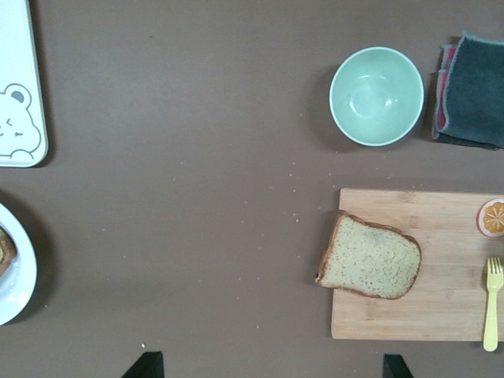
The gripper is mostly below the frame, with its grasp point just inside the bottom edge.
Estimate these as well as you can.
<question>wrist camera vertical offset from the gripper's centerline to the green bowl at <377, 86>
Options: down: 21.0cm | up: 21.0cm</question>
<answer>up: 21.0cm</answer>
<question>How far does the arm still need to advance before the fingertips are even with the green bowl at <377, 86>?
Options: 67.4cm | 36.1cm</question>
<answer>36.1cm</answer>
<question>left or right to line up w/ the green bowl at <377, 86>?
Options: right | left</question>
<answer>right</answer>
